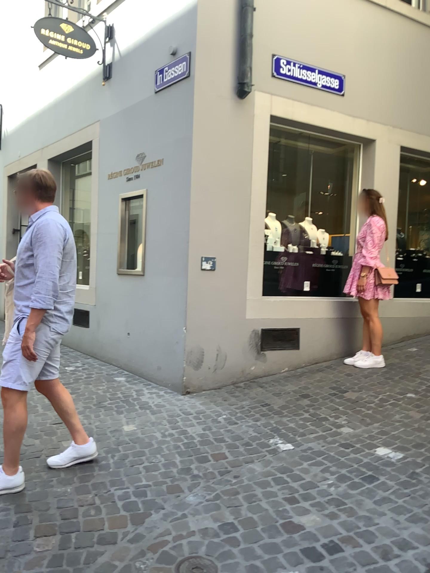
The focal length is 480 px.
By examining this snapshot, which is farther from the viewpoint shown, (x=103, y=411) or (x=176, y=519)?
(x=103, y=411)

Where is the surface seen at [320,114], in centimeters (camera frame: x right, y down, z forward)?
(103, -169, 472)

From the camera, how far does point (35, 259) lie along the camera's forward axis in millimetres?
2465

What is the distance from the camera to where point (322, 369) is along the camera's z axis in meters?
4.70

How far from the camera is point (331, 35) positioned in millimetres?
4805

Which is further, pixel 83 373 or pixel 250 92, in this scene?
pixel 83 373

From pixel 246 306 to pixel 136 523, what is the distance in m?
2.44

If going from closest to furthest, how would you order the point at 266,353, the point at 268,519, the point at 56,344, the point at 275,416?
the point at 268,519 → the point at 56,344 → the point at 275,416 → the point at 266,353

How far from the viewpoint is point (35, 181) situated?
8.48 feet

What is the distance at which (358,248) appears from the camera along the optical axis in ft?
15.1

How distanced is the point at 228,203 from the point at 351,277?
141cm

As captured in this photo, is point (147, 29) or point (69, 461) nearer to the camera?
point (69, 461)

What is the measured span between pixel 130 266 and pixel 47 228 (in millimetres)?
2566

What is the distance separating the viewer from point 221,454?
117 inches

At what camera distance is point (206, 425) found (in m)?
3.45

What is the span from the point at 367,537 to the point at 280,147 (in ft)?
12.5

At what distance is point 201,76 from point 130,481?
324 cm

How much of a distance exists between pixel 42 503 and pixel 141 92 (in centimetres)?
394

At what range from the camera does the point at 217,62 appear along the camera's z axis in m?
4.18

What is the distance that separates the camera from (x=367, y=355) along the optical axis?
470cm

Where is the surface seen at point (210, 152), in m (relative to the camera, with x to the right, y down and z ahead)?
(-0.05, -1.16, 4.16)

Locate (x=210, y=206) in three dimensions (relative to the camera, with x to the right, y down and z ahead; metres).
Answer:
(-0.05, -0.69, 4.19)

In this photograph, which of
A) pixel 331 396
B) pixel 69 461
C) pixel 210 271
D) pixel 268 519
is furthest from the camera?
pixel 210 271
